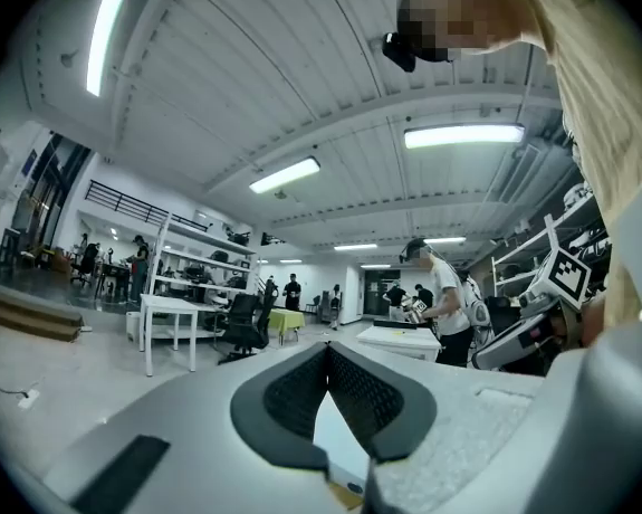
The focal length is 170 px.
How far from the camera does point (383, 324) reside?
184.9 centimetres

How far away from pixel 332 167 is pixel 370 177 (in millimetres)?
688

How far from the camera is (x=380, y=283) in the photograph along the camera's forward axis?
624.8cm

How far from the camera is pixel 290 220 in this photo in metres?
4.67

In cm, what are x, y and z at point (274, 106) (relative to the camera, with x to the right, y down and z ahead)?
(-58.8, -180.3, 160.3)

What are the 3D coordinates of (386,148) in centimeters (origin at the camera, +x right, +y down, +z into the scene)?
(92.3, -156.3, 205.1)

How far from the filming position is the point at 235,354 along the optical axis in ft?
7.09

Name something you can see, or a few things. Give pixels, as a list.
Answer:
- folder (342,437)

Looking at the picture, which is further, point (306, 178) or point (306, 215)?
point (306, 215)

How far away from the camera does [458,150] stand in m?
1.74

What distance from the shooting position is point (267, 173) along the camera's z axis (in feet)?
9.38

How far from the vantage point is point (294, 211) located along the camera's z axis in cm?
428.4

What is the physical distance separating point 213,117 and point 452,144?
3.29m

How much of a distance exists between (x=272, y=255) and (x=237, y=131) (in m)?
5.13

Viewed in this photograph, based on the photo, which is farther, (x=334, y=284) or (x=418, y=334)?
(x=334, y=284)

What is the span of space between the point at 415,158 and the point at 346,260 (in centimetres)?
423.3

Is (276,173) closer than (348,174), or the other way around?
(276,173)

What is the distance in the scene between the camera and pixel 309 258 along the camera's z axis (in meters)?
6.50
